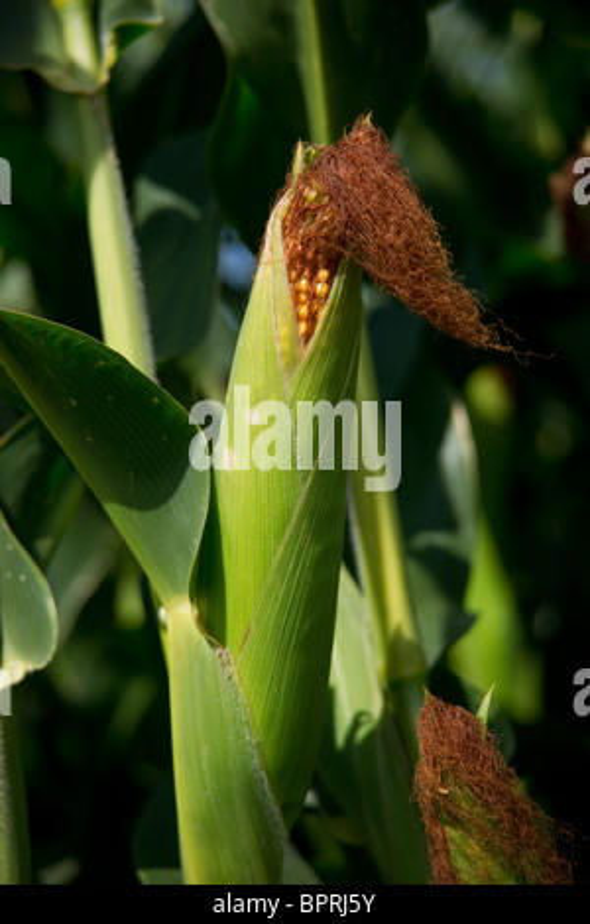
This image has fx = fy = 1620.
Query: closest to cam between the green leaf at (370, 750) and the brown corn silk at (374, 238)?
(A) the green leaf
(B) the brown corn silk
Result: (B)
Query: In this image, which is closer: the green husk at (280, 521) or the spot at (520, 144)?
(A) the green husk at (280, 521)
(B) the spot at (520, 144)
Result: (A)
Query: What distance separates the green husk at (280, 521) from the green leaf at (370, 750)?
(A) 7.9 cm
(B) 2.2 cm
(C) 4.2 cm
(D) 14.9 cm
Result: (D)
Query: How far is the brown corn silk at (374, 238) to the spot at (494, 56)?
(A) 73.6 cm
(B) 42.0 cm
Result: (B)
Query: Which object, the spot at (494, 56) or the spot at (347, 40), has more distance to the camera?
(A) the spot at (494, 56)
(B) the spot at (347, 40)
Result: (A)
